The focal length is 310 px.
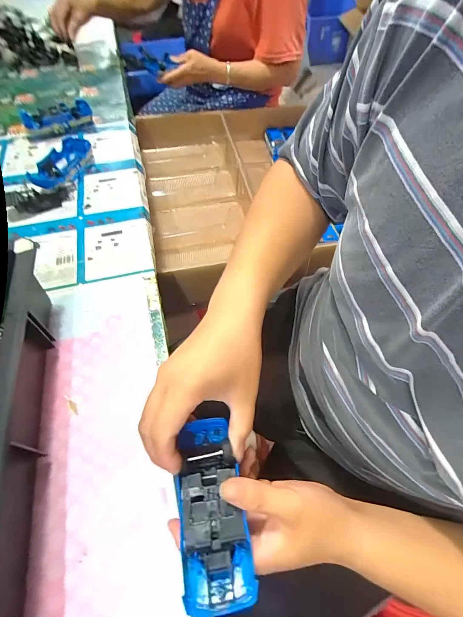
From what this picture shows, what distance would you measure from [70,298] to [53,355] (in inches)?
3.41

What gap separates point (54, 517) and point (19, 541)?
29mm

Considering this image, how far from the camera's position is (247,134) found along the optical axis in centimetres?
103.5

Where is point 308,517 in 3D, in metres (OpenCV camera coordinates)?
(0.060, 0.163, 0.239)

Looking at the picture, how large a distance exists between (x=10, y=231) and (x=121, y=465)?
43.0cm

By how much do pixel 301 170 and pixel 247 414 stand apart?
25.5 centimetres

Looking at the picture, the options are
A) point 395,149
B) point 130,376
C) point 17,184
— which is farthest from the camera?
point 17,184

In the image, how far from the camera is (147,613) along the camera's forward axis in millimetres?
255

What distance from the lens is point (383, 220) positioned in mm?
216

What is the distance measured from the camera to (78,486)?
304mm

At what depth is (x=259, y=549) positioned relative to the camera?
245 mm

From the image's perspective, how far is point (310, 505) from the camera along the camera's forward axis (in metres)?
0.24

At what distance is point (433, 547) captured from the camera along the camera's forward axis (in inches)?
10.19

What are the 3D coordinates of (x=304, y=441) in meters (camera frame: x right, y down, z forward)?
(0.101, 0.186, 0.428)

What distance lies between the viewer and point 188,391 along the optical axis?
0.23 m

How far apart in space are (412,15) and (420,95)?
0.04 meters

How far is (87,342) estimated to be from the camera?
392 millimetres

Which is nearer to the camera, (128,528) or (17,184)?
(128,528)

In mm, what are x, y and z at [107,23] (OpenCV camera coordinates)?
(-427, -978, 1053)

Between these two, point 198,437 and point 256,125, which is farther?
point 256,125

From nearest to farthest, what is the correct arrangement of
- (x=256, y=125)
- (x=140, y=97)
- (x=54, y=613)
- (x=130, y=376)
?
(x=54, y=613) → (x=130, y=376) → (x=256, y=125) → (x=140, y=97)

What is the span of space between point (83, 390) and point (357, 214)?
0.34 metres

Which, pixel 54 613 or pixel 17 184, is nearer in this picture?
pixel 54 613
